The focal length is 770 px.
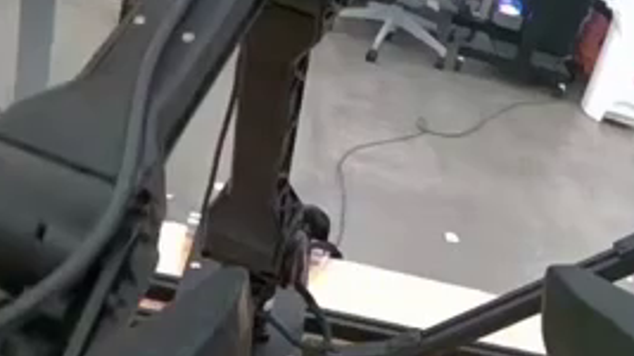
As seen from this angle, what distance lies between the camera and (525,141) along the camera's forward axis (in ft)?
11.366

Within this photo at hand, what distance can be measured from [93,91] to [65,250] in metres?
0.071

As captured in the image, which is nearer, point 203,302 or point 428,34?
point 203,302

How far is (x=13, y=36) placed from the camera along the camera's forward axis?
310.9 cm

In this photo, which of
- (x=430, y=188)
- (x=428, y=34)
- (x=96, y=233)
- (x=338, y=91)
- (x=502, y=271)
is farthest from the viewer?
(x=428, y=34)

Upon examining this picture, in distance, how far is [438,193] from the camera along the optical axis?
9.379ft

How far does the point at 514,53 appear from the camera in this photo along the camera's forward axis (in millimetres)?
4083

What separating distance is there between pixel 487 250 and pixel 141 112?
2.419m

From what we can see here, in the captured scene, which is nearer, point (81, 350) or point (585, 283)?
point (585, 283)

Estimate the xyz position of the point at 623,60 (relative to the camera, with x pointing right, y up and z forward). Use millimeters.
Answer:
(1503, 577, 3727)

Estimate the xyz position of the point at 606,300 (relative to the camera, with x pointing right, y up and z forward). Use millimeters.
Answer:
(35, -15, 92)

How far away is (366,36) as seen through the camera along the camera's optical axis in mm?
4090

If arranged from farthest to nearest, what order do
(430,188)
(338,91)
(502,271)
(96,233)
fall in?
1. (338,91)
2. (430,188)
3. (502,271)
4. (96,233)

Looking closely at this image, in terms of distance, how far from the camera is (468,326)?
69.4 centimetres

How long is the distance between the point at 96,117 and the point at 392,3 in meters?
3.814

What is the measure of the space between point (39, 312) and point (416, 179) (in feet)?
8.803

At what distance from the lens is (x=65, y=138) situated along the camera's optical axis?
28.9 centimetres

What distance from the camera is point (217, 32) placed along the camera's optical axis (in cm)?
34.9

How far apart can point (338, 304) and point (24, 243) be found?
21.97 inches

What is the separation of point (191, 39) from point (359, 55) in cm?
356.7

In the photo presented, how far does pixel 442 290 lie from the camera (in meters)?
0.871

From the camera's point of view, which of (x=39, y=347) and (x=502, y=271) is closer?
(x=39, y=347)

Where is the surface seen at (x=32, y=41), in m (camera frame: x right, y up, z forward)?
(-0.838, 0.403, 2.276)
